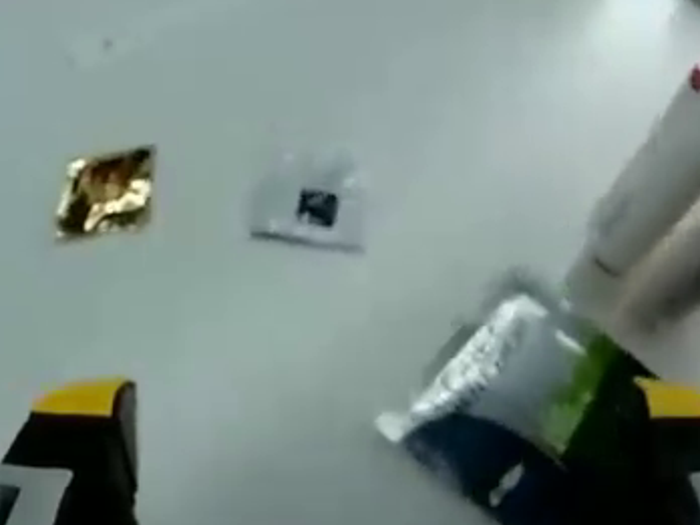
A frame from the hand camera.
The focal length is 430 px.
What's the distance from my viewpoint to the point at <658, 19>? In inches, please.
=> It's about 19.0 inches away.
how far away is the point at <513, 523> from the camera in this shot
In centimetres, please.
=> It's roughly 16.0 centimetres from the lens.
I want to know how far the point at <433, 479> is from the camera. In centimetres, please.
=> About 17.4 centimetres.
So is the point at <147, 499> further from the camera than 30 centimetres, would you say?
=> no
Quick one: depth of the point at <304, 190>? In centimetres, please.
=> Around 24.6 centimetres.
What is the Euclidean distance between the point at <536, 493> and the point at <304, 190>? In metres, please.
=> Somewhere around 0.205 metres.
